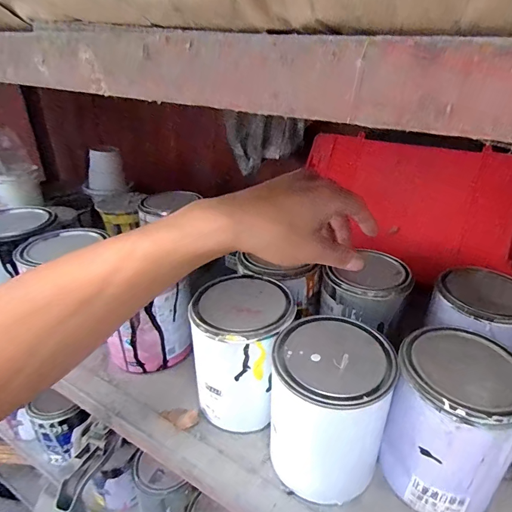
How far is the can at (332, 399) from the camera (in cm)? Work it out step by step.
Edges: (336, 317), (328, 506)
Real size ≈ 17.3 cm
Size in pixels = √((336 - 328)² + (506 - 317)²) = 189 px
Focal length ≈ 360 px
Depth = focal length · real size / size in pixels = 360 · 17.3 / 189 = 33.0 cm
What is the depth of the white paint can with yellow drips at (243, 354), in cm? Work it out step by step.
Edges: (255, 275), (218, 428)
Real size ≈ 17.0 cm
Size in pixels = √((255 - 218)² + (428 - 275)²) = 157 px
Depth = focal length · real size / size in pixels = 360 · 17.0 / 157 = 39.0 cm
